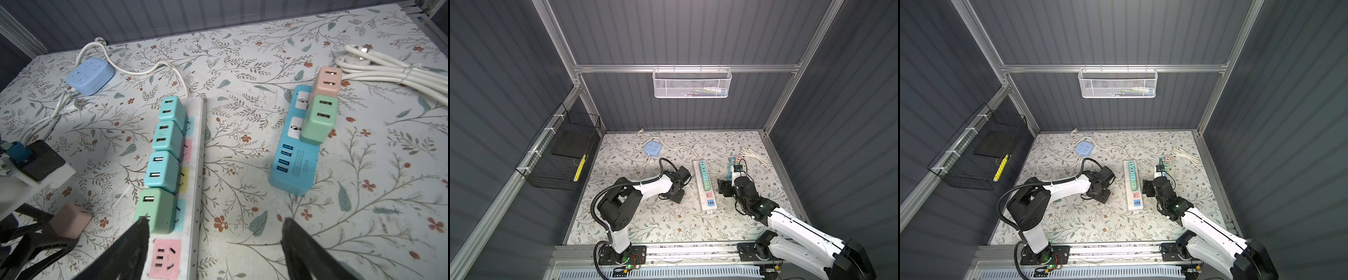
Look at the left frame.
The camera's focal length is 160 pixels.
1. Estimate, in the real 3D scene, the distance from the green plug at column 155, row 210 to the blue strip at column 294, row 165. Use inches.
Around 6.7 inches
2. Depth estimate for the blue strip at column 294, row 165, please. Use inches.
Around 7.9 inches
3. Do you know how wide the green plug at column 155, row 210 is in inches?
Around 1.8 inches
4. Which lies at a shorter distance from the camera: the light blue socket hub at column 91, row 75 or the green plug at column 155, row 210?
The green plug
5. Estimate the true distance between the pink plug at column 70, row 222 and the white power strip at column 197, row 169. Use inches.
Around 7.8 inches
